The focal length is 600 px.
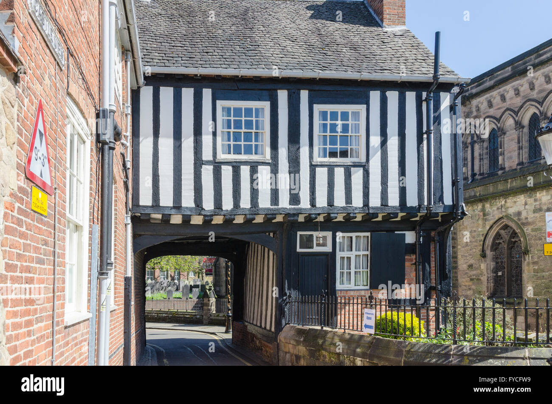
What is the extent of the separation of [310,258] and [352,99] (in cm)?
375

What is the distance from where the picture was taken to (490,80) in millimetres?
23172

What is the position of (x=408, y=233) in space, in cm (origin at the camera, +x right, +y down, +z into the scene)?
(314, 75, 1415)

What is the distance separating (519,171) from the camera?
21.3 m

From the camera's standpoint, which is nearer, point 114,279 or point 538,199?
point 114,279

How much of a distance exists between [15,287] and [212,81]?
33.0 ft

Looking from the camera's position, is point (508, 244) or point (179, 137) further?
point (508, 244)

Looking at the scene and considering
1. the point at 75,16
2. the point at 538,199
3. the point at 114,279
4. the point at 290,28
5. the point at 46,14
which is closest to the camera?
the point at 46,14

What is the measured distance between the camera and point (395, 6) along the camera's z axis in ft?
52.8

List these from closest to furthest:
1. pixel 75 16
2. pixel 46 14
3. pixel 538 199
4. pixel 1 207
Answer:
pixel 1 207, pixel 46 14, pixel 75 16, pixel 538 199

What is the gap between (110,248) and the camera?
6988 mm

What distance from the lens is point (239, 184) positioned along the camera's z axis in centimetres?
1286

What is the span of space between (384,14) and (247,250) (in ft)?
26.4

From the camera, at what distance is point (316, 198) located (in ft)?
43.2

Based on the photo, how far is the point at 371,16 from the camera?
54.8 ft

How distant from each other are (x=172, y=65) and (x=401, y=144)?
5405 millimetres

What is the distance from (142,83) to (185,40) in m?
2.20

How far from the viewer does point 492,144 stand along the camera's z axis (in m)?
23.6

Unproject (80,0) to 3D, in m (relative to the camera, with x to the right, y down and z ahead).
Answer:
(-1.95, -2.00, 5.94)

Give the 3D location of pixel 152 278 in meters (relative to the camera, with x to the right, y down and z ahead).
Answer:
(-12.57, 7.79, 60.75)

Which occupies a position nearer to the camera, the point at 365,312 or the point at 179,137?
the point at 365,312

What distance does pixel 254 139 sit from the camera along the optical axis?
43.5ft

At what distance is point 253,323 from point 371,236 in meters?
4.73
